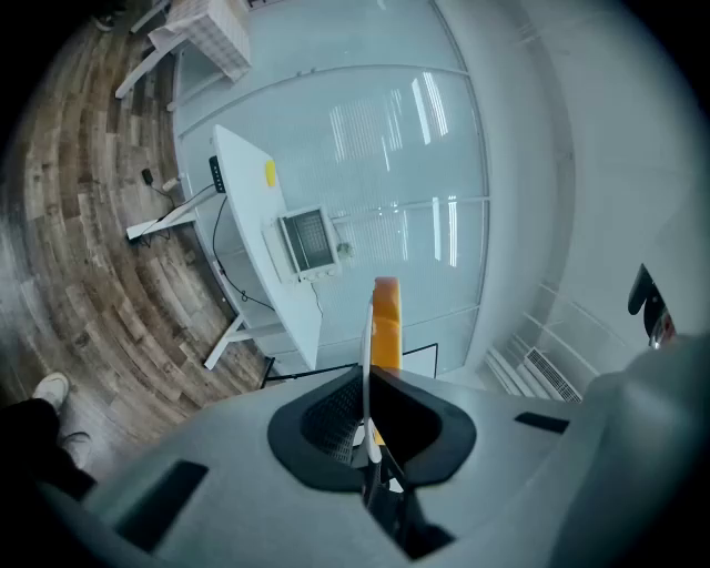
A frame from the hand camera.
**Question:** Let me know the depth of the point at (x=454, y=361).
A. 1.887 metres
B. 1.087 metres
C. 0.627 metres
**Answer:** A. 1.887 metres

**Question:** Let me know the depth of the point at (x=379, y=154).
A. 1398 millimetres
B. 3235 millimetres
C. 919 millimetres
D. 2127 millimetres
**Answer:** C. 919 millimetres

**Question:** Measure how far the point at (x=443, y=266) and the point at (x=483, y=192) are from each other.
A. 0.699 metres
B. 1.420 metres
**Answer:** A. 0.699 metres

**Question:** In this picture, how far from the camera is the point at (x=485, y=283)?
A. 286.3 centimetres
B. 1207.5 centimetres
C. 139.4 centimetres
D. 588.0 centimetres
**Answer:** C. 139.4 centimetres

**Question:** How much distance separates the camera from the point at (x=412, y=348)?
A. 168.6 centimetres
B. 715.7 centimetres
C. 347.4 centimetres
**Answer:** A. 168.6 centimetres

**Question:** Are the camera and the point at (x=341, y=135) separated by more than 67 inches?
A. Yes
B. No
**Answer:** B. No

